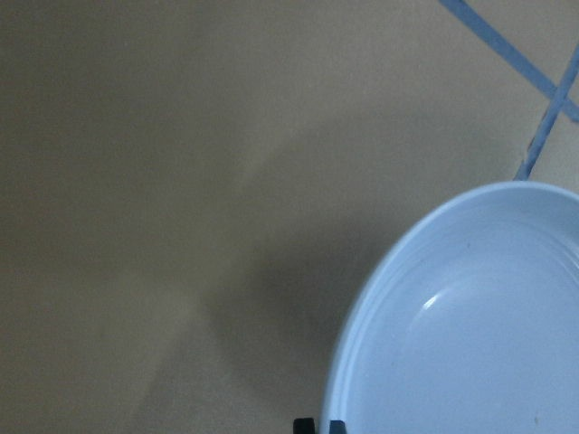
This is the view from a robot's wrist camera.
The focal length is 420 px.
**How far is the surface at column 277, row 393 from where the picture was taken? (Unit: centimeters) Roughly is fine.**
approximately 23 centimeters

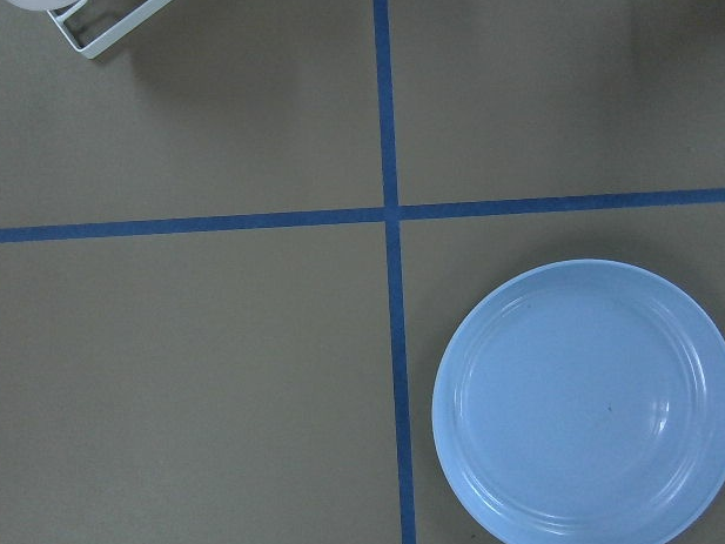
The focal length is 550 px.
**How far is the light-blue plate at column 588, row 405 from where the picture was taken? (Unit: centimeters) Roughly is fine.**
approximately 38 centimeters

